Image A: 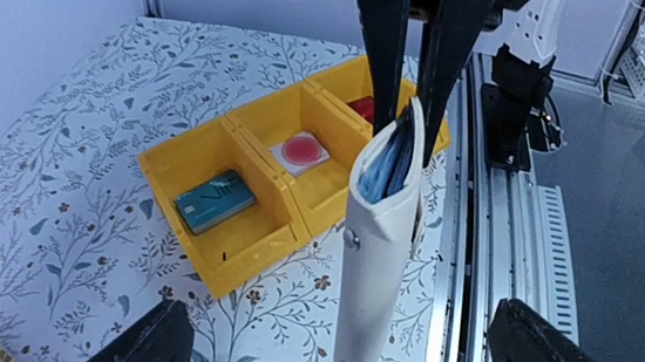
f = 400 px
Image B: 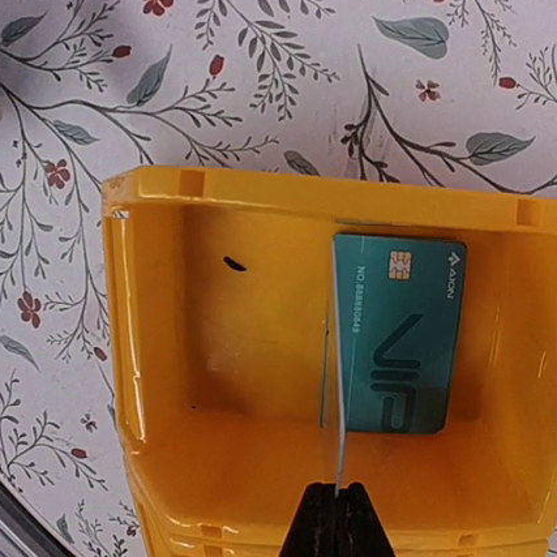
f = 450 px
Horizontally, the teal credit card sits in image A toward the left.
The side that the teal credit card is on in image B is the right.
